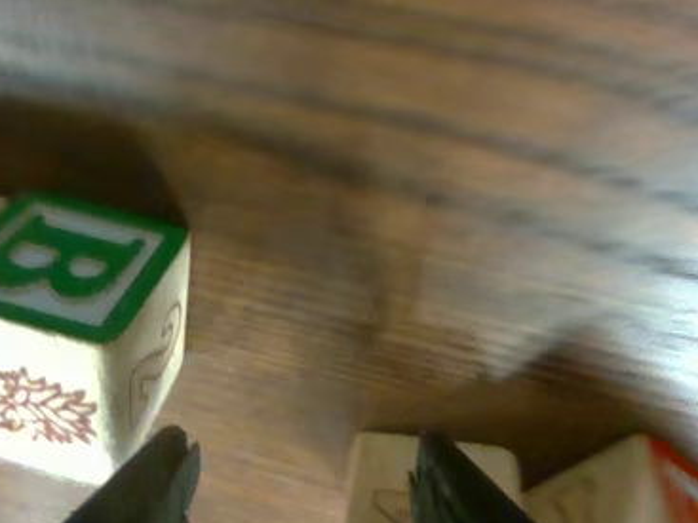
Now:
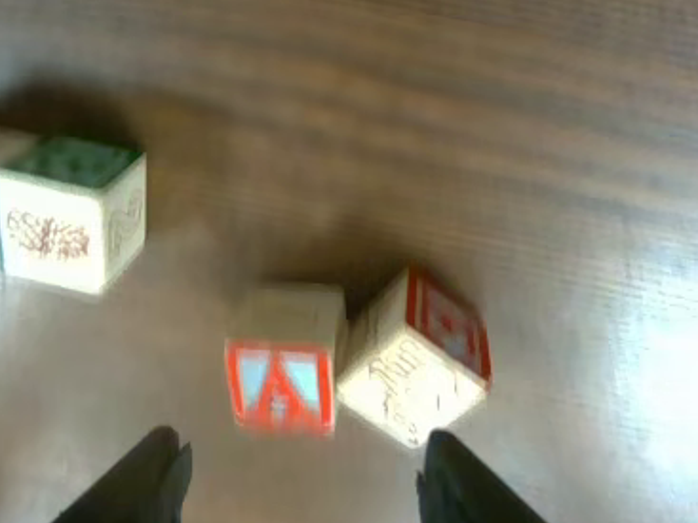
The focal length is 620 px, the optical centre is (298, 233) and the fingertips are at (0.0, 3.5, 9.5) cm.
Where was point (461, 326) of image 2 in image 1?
out of view
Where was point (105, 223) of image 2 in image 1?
[119, 386]
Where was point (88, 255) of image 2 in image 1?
[90, 441]
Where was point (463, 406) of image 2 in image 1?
out of view
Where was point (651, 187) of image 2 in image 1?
out of view
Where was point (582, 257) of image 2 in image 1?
out of view
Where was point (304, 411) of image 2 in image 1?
out of view
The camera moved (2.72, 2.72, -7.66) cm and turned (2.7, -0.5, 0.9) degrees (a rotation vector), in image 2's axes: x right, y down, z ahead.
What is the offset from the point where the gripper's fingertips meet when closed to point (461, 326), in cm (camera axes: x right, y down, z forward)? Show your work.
Same point in image 1: out of view, so can't triangulate
Depth ≈ 17.1 cm
Right of the camera = (x - centre x) · depth / focal length = (461 - 298) · 17.1 / 620 = 4.5 cm
Down from the camera = (y - centre y) · depth / focal length = (326 - 233) · 17.1 / 620 = 2.6 cm
Offset = (right, down, depth) - fingertips = (4.5, 2.6, 17.1) - (0.0, 3.5, 9.5) = (4.5, -0.9, 7.6) cm
Between the fingers? no
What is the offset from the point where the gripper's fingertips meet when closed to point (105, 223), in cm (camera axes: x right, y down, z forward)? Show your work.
Same point in image 1: (119, 386)
Lens distortion: small
Corrected for the turn = (119, 386) rotated by (-2.7, 0.5, -0.9) degrees = (125, 420)
Parallax in y = 420 - 223 = 197 px
Pixels from centre = 420 - 233 = 187 px
Depth = (focal length · move down - pixels from centre · move ahead) / parallax = (620 · 2.72 - 187 · (-7.66)) / 197 = (1686.4 - (-1432.42)) / 197 = 3118.82 / 197 = 15.8 cm
Right of the camera = (x - centre x) · depth / focal length = (105 - 298) · 15.8 / 620 = -4.9 cm
Down from the camera = (y - centre y) · depth / focal length = (223 - 233) · 15.8 / 620 = -0.3 cm
Offset = (right, down, depth) - fingertips = (-4.9, -0.3, 15.8) - (0.0, 3.5, 9.5) = (-4.9, -3.8, 6.3) cm
Between the fingers? no
